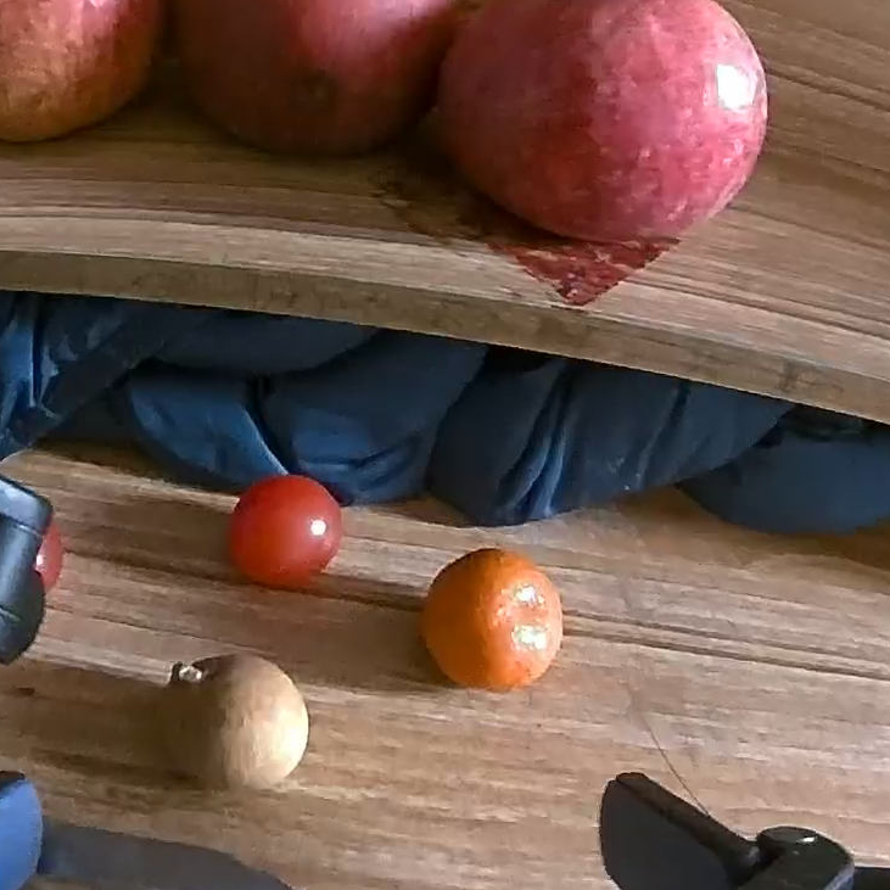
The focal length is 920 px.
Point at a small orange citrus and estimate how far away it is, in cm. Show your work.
Pixel: (493, 619)
Endpoints: (418, 619), (563, 619)
Apparent size = 563 - 418 = 145 px
True size ≈ 3.1 cm
Distance = focal length × true size / apparent size = 920 × 3.1 / 145 = 19.7 cm
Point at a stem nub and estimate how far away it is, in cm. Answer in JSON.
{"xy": [188, 672], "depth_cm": 17.1}
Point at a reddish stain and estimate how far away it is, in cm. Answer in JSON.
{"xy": [591, 263], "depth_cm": 18.3}
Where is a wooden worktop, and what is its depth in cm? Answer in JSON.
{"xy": [735, 700], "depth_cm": 19.6}
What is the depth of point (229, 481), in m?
0.23
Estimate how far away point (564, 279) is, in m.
0.18
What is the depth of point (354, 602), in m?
0.21
